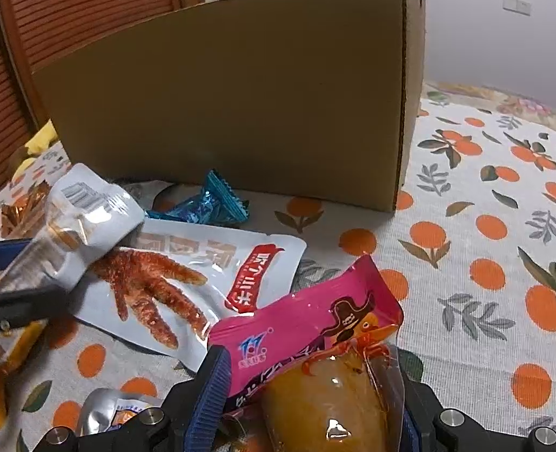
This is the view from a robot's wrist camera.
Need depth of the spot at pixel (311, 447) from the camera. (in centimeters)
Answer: 7.8 cm
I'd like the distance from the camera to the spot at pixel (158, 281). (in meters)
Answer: 0.148 m
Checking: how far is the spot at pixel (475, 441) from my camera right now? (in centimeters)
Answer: 5.5 cm
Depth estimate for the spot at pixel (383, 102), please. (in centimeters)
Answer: 14.1 cm
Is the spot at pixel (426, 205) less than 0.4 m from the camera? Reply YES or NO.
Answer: YES
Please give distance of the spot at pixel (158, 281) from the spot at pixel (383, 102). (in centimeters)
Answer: 13.3 cm
